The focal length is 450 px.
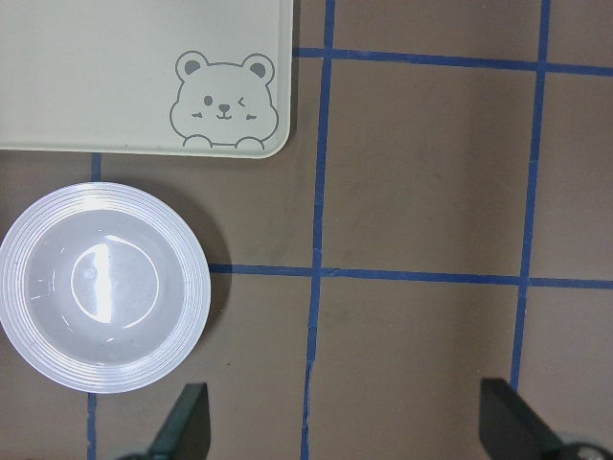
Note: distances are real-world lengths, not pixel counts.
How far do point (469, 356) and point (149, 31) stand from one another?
0.500 m

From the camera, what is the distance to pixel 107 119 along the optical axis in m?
0.473

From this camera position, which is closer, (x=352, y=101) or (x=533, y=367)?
(x=352, y=101)

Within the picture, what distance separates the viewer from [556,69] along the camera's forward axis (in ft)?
1.597

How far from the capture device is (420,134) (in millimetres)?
488

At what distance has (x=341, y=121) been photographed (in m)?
0.484

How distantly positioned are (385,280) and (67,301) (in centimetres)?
34.8

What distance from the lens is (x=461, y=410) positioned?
1.693 ft

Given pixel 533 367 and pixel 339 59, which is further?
pixel 533 367

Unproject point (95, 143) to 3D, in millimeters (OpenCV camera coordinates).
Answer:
(-227, -93, 475)

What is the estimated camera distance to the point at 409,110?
1.594ft

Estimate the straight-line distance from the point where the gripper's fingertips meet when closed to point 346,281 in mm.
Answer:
341

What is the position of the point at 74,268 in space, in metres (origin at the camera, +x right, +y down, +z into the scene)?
(-0.252, 0.042, 0.478)

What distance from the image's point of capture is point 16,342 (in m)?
0.461

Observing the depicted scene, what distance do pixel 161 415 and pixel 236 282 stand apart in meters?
0.176

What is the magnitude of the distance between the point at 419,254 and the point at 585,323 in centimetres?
21.2

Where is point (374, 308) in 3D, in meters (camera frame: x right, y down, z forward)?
(0.075, 0.088, 0.503)

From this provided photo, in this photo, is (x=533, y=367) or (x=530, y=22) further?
(x=533, y=367)

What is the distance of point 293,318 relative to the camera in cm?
50.1

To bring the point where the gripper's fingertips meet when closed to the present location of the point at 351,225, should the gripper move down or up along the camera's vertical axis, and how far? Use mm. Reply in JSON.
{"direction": "up", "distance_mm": 62}

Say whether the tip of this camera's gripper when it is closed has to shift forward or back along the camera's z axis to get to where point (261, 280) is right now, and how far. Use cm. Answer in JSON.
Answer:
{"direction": "forward", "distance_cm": 33.6}

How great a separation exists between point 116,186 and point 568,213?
490 millimetres

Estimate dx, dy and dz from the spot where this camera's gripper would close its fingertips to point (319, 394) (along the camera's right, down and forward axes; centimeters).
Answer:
(0.1, 13.0, 34.9)

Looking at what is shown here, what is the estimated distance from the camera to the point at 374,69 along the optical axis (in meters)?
0.481

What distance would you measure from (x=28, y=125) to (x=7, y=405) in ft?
1.031
